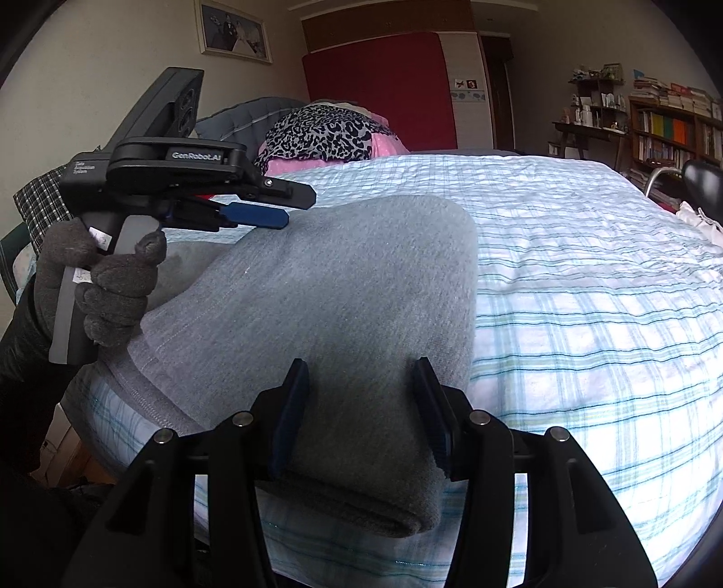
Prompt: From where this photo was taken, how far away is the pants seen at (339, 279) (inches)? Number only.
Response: 7.0

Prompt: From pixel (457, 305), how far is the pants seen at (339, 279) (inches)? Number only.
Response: 3.0

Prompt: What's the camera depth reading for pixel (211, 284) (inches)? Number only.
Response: 7.8

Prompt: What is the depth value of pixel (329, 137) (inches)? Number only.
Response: 41.2

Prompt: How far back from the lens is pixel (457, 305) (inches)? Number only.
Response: 5.7

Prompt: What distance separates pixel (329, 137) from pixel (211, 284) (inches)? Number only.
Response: 42.5

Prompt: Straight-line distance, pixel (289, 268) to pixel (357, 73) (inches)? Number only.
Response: 149.3

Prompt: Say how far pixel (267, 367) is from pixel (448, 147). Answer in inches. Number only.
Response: 144.0

